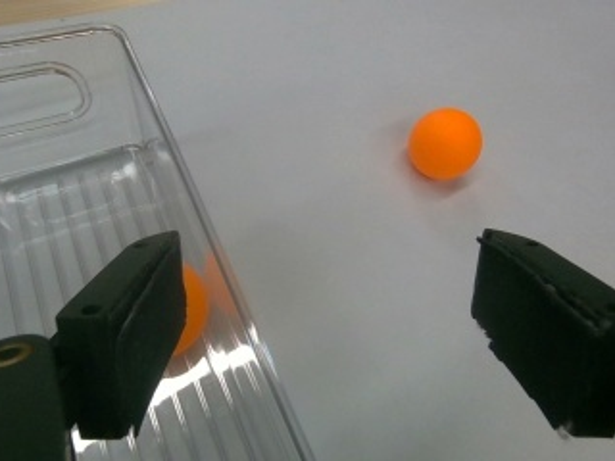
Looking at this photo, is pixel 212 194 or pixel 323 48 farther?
pixel 323 48

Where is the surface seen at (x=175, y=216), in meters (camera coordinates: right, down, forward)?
(-0.068, -0.007, 0.213)

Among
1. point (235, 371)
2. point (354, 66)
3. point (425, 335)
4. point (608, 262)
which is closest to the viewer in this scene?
point (235, 371)

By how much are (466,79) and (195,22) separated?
0.641ft

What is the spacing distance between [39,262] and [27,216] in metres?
0.026

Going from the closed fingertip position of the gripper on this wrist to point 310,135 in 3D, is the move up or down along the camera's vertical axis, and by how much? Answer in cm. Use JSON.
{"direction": "up", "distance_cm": 6.5}

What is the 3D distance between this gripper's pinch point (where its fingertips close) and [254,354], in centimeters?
9.1

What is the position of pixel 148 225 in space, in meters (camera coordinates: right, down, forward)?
(-0.080, -0.002, 0.206)

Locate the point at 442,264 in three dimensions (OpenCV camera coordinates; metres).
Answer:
(0.072, 0.018, 0.227)

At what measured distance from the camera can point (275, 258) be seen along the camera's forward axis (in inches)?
8.32

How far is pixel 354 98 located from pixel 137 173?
145mm

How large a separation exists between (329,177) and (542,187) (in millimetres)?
137

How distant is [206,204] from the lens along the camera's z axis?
219 mm

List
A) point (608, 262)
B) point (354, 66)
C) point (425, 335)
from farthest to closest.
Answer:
point (354, 66)
point (608, 262)
point (425, 335)

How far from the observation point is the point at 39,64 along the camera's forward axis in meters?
0.169

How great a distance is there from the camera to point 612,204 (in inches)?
10.61

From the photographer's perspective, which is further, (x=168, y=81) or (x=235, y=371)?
(x=168, y=81)

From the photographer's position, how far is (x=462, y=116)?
230 millimetres

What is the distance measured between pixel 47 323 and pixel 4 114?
12.6cm

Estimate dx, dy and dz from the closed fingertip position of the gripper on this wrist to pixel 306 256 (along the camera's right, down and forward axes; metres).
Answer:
(-0.005, 0.006, 0.101)

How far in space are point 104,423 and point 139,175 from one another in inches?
6.99

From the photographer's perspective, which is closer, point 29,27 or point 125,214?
point 125,214

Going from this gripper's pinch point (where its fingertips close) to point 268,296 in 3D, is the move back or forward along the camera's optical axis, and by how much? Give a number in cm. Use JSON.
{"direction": "forward", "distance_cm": 8.7}

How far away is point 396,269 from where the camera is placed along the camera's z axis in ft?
0.723

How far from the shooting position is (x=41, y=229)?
0.640 ft

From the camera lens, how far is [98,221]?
7.97 inches

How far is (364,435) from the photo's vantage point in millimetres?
179
